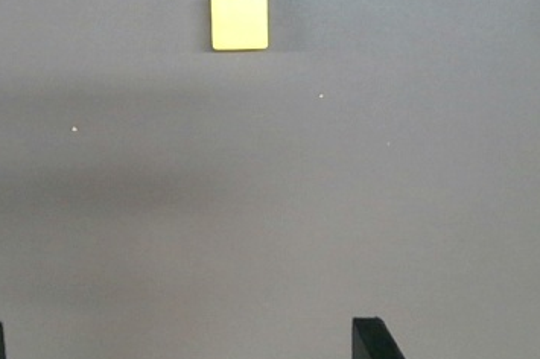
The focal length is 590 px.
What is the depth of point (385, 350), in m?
0.128
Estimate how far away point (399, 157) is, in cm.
58.3
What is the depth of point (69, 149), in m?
0.595
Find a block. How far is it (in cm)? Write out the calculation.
Location: (241, 22)
Edge pixels: (209, 21), (270, 21)
Size in pixels = 270 - 209 = 61 px
True size: about 5.4 cm
Distance from the camera = focal length * true size / size in pixels = 590 * 5.4 / 61 = 52.2 cm
